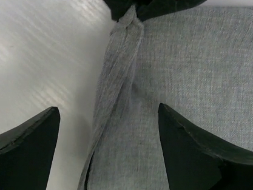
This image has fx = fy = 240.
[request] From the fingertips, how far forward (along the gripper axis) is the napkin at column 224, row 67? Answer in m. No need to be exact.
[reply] 0.04 m.
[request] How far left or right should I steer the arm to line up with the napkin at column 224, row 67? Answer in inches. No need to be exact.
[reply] 3 in right.
